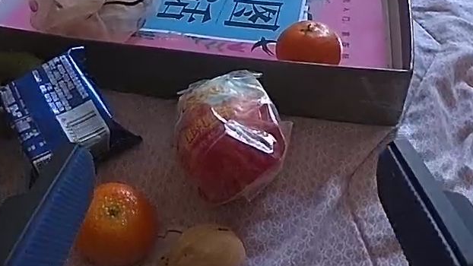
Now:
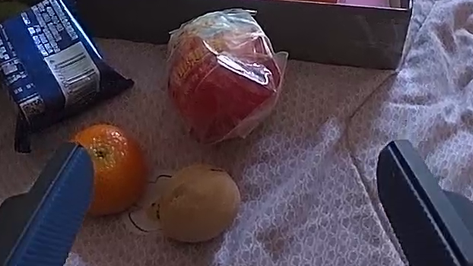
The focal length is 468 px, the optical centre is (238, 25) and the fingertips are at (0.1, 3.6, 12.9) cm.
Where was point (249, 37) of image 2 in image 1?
[255, 104]
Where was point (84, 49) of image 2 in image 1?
[94, 107]
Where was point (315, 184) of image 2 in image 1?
[316, 241]
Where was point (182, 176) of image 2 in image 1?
[190, 235]
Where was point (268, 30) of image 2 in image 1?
[273, 94]
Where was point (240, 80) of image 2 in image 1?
[247, 148]
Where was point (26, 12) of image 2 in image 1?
[37, 69]
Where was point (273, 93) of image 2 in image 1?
[278, 161]
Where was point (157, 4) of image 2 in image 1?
[164, 60]
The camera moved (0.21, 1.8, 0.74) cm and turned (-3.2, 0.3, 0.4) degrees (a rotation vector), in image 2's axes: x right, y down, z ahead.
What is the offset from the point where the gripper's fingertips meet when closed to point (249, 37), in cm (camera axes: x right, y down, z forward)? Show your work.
In image 1: (255, 104)
Lens distortion: small
Corrected for the turn = (255, 104) rotated by (3.2, -0.3, -0.4) degrees = (253, 77)
Disparity in y = 77 − 37 = 40 px
Pixels from centre = 77 − 25 = 52 px
Depth = (focal length × move down − pixels from centre × move ahead) ÷ disparity = (468 × 1.8 − 52 × 0.74) ÷ 40 = (842.4 − 38.48) ÷ 40 = 803.92 ÷ 40 = 20.1 cm
Right of the camera = (x − centre x) × depth ÷ focal length = (249 − 238) × 20.1 ÷ 468 = 0.5 cm
Down from the camera = (y − centre y) × depth ÷ focal length = (37 − 25) × 20.1 ÷ 468 = 0.5 cm
Offset = (right, down, depth) − fingertips = (0.5, 0.5, 20.1) − (0.1, 3.6, 12.9) = (0.4, -3.1, 7.2) cm
Between the fingers? no
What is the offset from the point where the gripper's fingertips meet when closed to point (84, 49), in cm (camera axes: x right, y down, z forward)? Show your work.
In image 1: (94, 107)
Lens distortion: too large to triangulate
Estimated depth ≈ 22.4 cm
Right of the camera ≈ -7.7 cm
Down from the camera ≈ 1.2 cm
Offset = (right, down, depth) − fingertips = (-7.7, 1.2, 22.4) − (0.1, 3.6, 12.9) = (-7.8, -2.4, 9.5) cm
Between the fingers? no
